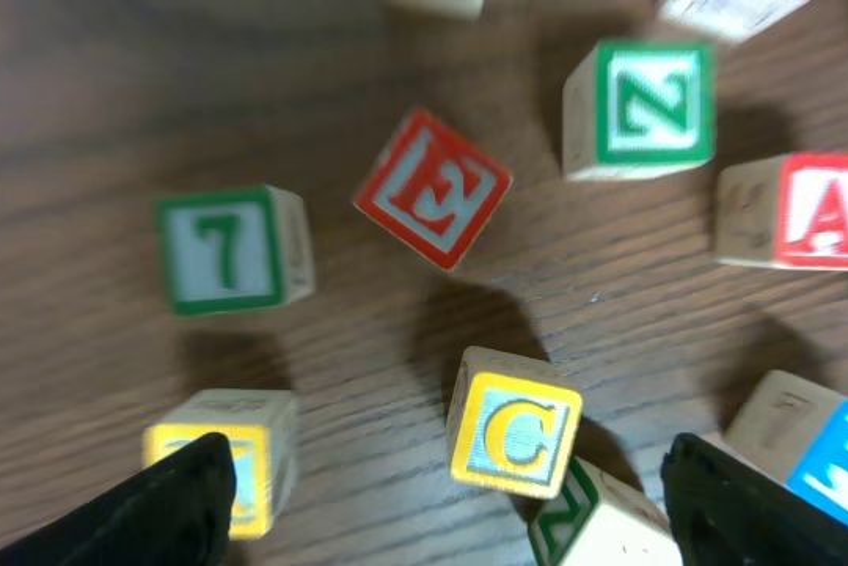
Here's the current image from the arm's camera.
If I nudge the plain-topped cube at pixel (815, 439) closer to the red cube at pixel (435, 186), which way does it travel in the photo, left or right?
left
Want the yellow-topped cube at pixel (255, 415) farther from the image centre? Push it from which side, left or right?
right
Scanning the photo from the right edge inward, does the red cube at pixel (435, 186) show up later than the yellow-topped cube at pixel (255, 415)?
no
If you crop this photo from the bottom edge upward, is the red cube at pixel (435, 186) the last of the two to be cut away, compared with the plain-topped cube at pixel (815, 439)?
yes
